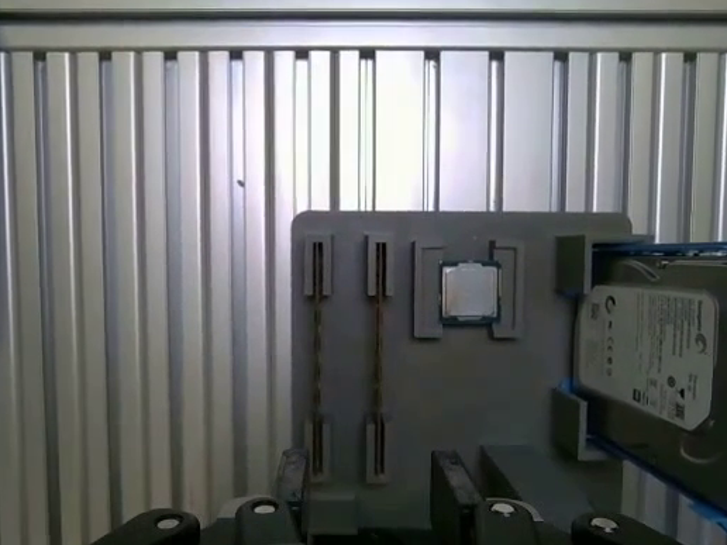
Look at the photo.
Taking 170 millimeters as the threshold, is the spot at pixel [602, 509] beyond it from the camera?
yes

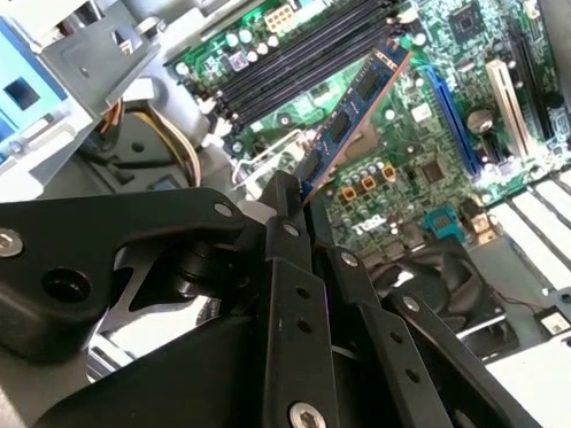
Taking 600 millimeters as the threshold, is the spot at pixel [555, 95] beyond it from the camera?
no

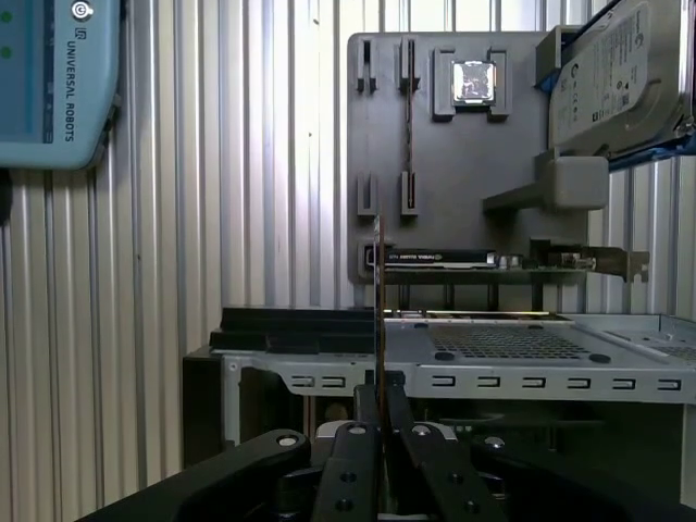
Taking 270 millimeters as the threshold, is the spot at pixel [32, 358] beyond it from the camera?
yes

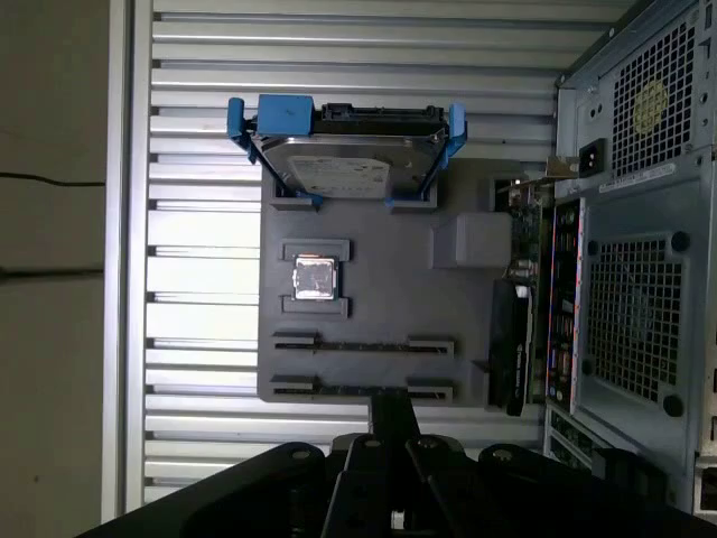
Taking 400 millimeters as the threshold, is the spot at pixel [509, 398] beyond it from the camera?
no

